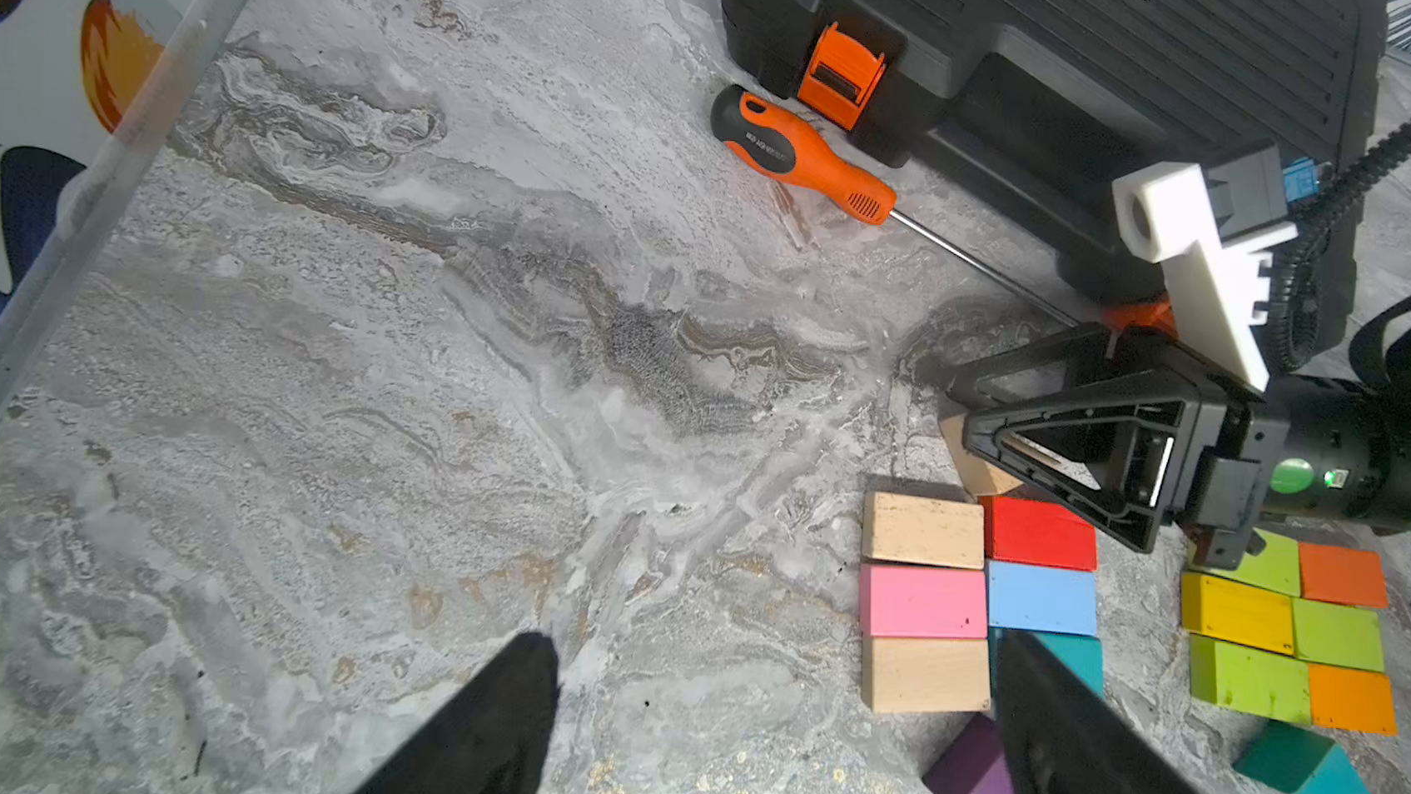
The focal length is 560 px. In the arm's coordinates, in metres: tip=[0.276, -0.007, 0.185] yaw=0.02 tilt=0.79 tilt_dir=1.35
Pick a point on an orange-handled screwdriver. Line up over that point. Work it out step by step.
Orange-handled screwdriver: at (776, 142)
Spot straight below the gripper: (690, 579)
Offset right in the image: about 0.033 m
Offset up in the image: about 0.202 m
Image right, in the arm's axes = (cos(yaw), sin(yaw)) = (cos(0.02), sin(0.02)) = (1.000, 0.020)
Image up, in the arm's axes = (-sin(yaw), cos(yaw)) = (-0.020, 1.000)
Move = offset right * image right + offset up * image up = 0.033 * (1.000, 0.020) + 0.202 * (-0.020, 1.000) = (0.029, 0.203) m
Goal = tip + move = (0.276, -0.007) + (0.029, 0.203) = (0.305, 0.196) m
Length of the move = sqrt(0.029^2 + 0.203^2) = 0.205 m
Lined up before moving (within 0.02 m)? 0.205 >= 0.02, so no
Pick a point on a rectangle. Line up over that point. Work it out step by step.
Rectangle: at (909, 600)
Spot straight below the gripper: (690, 579)
Offset right in the image: about 0.103 m
Offset up in the image: about -0.010 m
Image right, in the arm's axes = (cos(yaw), sin(yaw)) = (cos(0.02), sin(0.02)) = (1.000, 0.020)
Image up, in the arm's axes = (-sin(yaw), cos(yaw)) = (-0.020, 1.000)
Move = offset right * image right + offset up * image up = 0.103 * (1.000, 0.020) + (-0.010) * (-0.020, 1.000) = (0.103, -0.008) m
Goal = tip + move = (0.276, -0.007) + (0.103, -0.008) = (0.379, -0.015) m
Length of the move = sqrt(0.103^2 + (-0.008)^2) = 0.103 m
Lined up before moving (within 0.02 m)? 0.103 >= 0.02, so no
